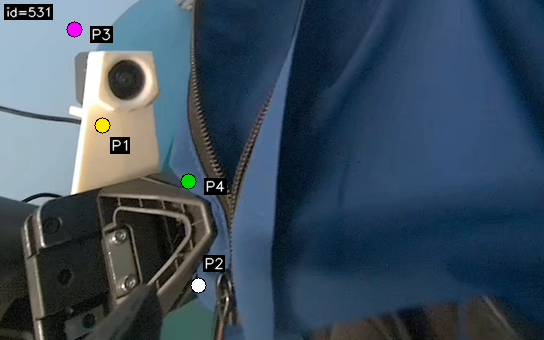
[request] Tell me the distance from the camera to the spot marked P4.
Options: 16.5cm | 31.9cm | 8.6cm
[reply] 16.5cm
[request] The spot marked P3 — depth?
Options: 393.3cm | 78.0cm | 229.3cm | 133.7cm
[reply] 78.0cm
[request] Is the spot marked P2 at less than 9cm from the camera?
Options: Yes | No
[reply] No
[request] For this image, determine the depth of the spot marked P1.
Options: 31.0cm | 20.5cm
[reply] 20.5cm
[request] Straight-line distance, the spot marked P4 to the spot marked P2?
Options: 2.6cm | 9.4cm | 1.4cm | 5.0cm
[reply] 5.0cm
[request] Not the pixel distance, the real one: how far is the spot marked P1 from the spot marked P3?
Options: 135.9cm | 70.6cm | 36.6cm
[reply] 70.6cm
